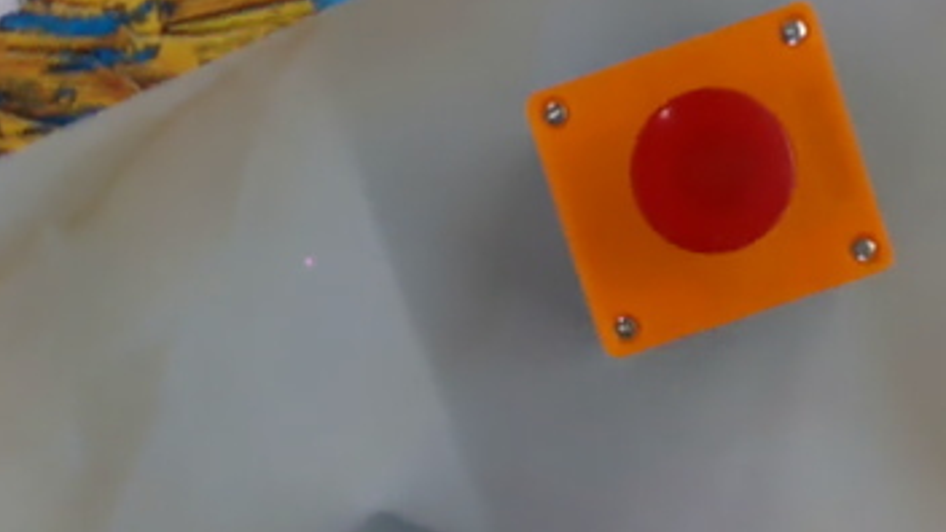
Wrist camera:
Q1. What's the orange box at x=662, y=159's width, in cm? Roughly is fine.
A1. The physical width of the orange box at x=662, y=159 comes out to 8 cm.

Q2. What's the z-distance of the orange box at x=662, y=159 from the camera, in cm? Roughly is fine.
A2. The orange box at x=662, y=159 lies at roughly 29 cm from the camera.

